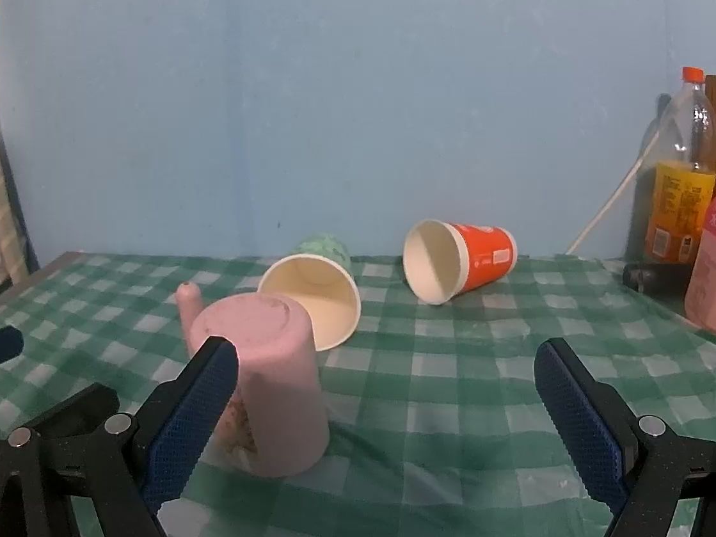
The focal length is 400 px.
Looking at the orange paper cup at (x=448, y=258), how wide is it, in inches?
2.6 inches
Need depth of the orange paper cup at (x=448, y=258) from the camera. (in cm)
39.8 centimetres
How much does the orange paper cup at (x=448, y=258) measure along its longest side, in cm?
12.3 centimetres
